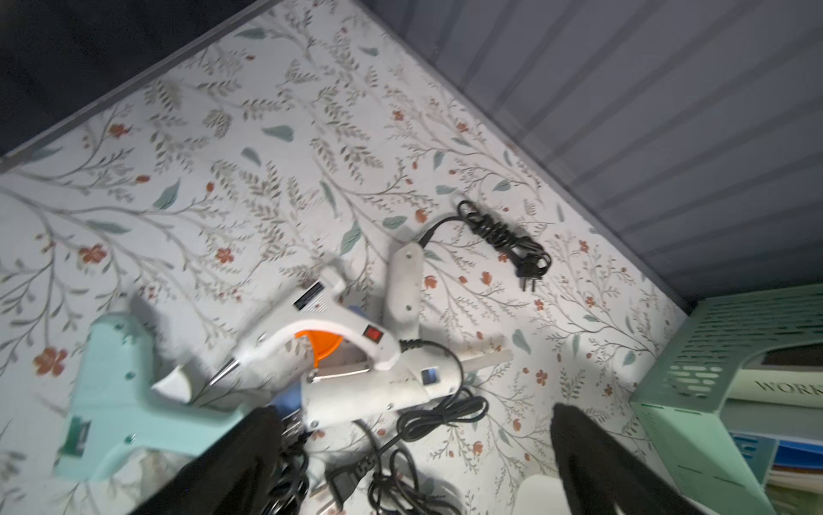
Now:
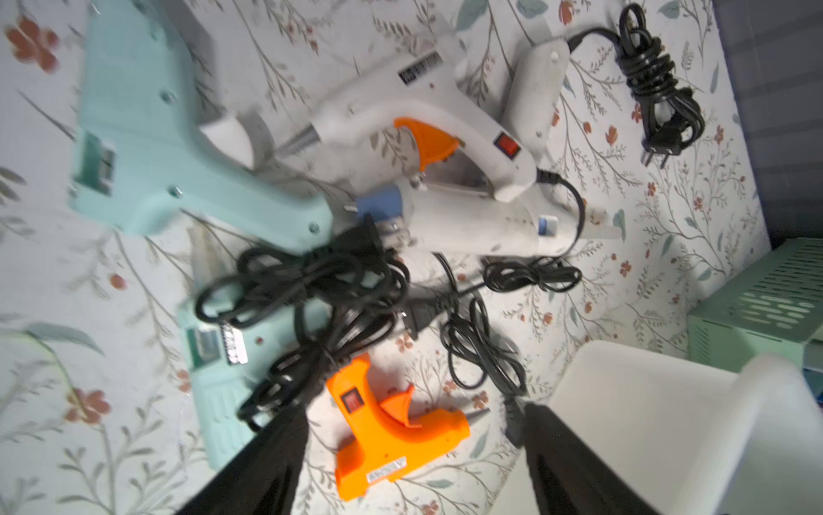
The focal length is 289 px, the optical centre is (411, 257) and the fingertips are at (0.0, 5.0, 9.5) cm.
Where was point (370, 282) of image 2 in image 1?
[276, 475]
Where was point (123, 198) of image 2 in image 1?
[92, 455]
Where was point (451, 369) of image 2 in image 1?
out of view
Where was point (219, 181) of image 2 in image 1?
[161, 422]
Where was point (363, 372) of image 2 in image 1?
out of view
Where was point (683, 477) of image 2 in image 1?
out of view
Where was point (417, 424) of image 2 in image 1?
out of view
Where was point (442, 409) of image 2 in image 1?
out of view
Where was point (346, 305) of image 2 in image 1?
[261, 502]
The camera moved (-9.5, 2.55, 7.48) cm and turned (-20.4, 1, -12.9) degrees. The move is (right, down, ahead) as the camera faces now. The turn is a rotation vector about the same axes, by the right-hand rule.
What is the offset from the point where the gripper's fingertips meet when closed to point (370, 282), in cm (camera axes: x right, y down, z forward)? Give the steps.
Match in image 1: (276, 475)
Lens distortion: small
Without the rotation = (276, 475) rotated by (20.4, -1, 12.9) degrees = (263, 316)
Shift in x = 263 − 370 = -107 px
Pixels from centre = 263 − 411 = -148 px
Depth = (focal length × move right − pixels from centre × move ahead) / shift = (289 × (-9.5) − (-148) × 7.48) / (-107) = (-2745.5 − (-1107.04)) / (-107) = -1638.46 / (-107) = 15.3 cm
Right of the camera = (x − centre x) × depth / focal length = (370 − 411) × 15.3 / 289 = -2.2 cm
Down from the camera = (y − centre y) × depth / focal length = (282 − 257) × 15.3 / 289 = 1.3 cm
From the fingertips = (right, down, depth) − fingertips = (-2.2, 1.3, 15.3) − (0.0, 5.0, 9.5) = (-2.2, -3.7, 5.8) cm
Between the fingers? no
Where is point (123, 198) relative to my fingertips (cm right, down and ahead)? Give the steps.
Match in image 1: (92, 455)
Lens distortion: small, but non-square pixels can throw off triangulation
Depth by eye ≈ 13.1 cm
Right of the camera ≈ -13.1 cm
Down from the camera ≈ -2.5 cm
From the fingertips = (right, down, depth) − fingertips = (-13.1, -2.5, 13.1) − (0.0, 5.0, 9.5) = (-13.1, -7.5, 3.6) cm
Between the fingers? no
